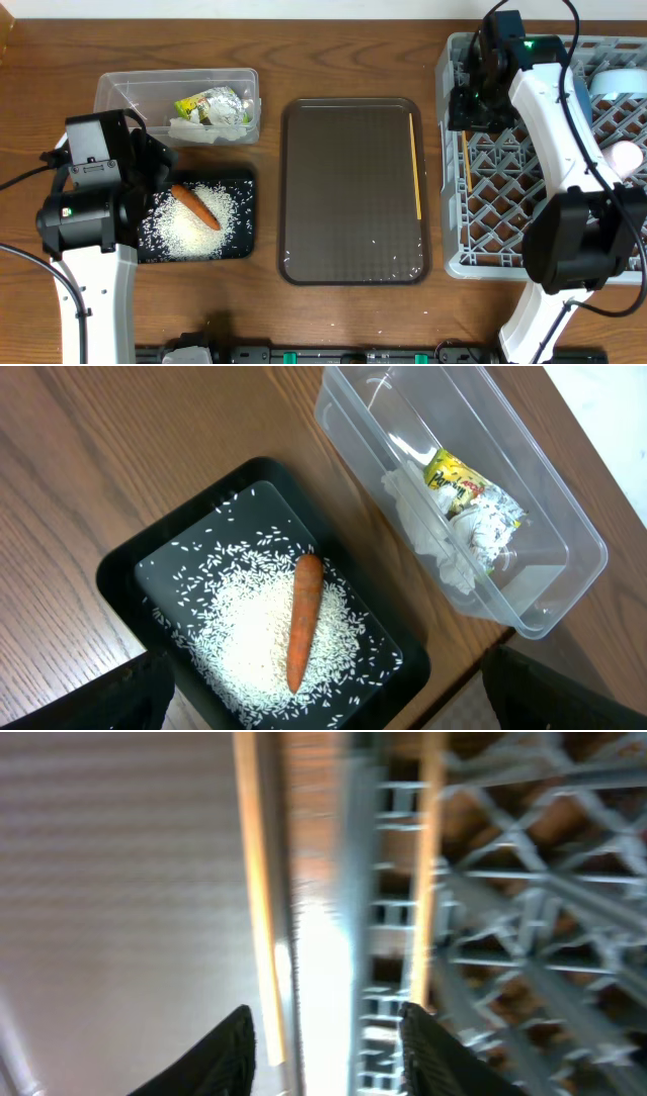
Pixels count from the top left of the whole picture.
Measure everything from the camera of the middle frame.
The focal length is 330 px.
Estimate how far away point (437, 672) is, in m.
0.362
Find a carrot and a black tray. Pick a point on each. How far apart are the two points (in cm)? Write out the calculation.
Carrot: pixel (303, 619), depth ~ 30.9 cm
Black tray: pixel (126, 568), depth ~ 29.4 cm
Difference in the image plane ~ 16.6 cm
Depth difference = 30.9 - 29.4 = 1.5 cm
Total distance = sqrt(difference in the image plane**2 + depth difference**2) = sqrt(16.6**2 + 1.5**2) = 16.7 cm
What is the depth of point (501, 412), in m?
0.314
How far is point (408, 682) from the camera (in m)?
0.336
